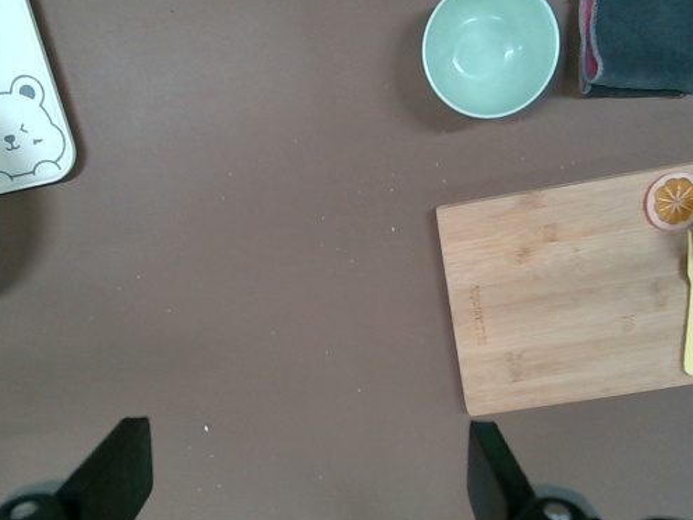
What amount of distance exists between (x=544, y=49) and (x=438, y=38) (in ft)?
0.310

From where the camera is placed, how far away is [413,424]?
0.623 meters

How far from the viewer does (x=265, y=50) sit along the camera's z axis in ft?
1.726

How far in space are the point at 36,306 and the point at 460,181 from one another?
1.611 feet

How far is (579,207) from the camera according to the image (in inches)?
21.00

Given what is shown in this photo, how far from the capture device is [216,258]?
0.586 metres

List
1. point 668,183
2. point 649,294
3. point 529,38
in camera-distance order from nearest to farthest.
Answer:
point 529,38 → point 668,183 → point 649,294

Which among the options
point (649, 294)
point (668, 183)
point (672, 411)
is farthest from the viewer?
point (672, 411)

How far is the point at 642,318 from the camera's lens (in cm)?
56.1

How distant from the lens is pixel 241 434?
2.103ft

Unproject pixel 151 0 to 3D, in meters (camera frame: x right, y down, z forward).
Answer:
(-0.193, -0.256, 0.520)

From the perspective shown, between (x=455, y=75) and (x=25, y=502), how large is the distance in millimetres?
487

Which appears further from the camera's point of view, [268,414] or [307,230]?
[268,414]

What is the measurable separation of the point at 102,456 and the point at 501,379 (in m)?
0.520

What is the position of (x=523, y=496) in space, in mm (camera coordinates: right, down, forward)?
(37, 50, 115)

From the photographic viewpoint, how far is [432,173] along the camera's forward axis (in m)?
0.547

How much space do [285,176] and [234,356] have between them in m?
0.213

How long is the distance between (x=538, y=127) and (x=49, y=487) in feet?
2.316

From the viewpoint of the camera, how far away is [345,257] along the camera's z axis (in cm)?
57.6

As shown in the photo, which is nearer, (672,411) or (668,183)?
(668,183)

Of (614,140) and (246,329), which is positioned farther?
(246,329)

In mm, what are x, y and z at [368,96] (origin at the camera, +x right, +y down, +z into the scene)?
(22, -163, 531)

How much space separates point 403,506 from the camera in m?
0.654
